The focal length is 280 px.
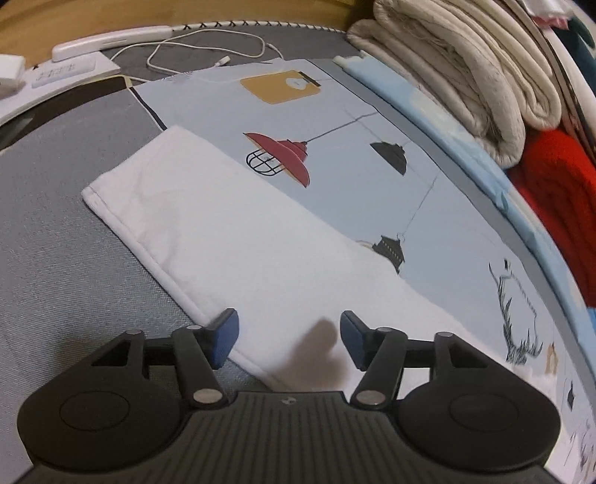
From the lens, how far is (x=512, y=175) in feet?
1.76

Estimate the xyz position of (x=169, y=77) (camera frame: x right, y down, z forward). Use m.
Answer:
(-0.146, -0.207, 0.259)

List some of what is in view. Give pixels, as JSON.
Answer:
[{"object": "white cable", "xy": [209, 45]}]

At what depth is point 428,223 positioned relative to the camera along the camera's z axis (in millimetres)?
291

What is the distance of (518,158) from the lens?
0.45 meters

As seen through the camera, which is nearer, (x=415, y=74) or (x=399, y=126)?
(x=399, y=126)

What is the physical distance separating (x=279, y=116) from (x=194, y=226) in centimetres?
17.7

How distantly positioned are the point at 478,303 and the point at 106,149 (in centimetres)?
40.6

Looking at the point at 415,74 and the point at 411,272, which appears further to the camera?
the point at 415,74

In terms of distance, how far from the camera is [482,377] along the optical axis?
5.9 centimetres

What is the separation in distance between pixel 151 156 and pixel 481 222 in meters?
0.44

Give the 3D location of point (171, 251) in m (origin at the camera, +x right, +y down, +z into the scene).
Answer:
(-0.079, 0.001, 0.168)

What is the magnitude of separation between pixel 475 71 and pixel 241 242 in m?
0.64

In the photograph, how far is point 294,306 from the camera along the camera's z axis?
183 mm

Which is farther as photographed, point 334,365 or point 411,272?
point 411,272

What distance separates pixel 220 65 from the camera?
306 mm

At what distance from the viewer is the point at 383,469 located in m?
0.04

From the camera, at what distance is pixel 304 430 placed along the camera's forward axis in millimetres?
49
